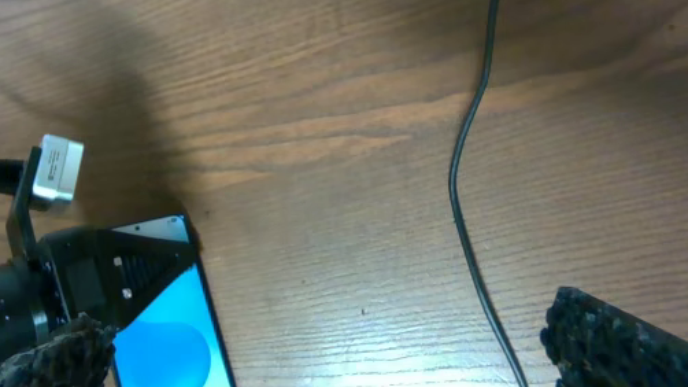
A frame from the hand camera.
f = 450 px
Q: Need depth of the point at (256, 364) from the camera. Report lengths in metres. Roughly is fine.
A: ~0.32 metres
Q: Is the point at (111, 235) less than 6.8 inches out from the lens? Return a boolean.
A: false
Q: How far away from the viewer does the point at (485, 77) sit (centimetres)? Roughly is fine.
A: ~30 centimetres
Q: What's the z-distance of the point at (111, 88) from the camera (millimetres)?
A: ~361 millimetres
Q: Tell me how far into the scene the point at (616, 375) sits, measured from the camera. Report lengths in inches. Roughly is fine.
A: ~3 inches
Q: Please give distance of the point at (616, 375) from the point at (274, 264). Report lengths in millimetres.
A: ~268 millimetres
